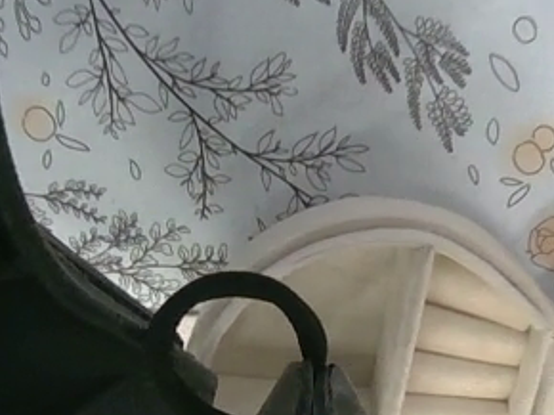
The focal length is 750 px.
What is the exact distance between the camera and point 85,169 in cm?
20.7

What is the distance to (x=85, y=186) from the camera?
0.683ft

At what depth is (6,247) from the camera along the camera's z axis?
10.0 centimetres

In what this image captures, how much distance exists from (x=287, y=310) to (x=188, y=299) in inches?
0.76

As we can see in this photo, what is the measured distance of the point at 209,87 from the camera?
7.87 inches

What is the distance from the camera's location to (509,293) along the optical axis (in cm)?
17.3

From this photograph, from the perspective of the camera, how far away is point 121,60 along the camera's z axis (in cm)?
20.1

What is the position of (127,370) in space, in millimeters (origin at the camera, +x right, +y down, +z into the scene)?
(-29, 31, 143)

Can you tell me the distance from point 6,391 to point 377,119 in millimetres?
116

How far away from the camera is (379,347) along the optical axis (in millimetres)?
185

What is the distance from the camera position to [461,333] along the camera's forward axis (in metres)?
0.179

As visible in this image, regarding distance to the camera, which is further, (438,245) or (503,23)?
(503,23)

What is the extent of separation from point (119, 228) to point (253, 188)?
0.128 feet

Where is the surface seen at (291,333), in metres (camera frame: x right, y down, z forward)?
(0.004, 0.032, 0.187)

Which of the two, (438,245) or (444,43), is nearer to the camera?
(438,245)

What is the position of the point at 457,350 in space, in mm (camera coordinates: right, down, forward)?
(44, 35, 180)

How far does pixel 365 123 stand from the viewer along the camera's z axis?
19.8cm

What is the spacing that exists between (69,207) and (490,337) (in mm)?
117

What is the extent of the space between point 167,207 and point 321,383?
94 mm
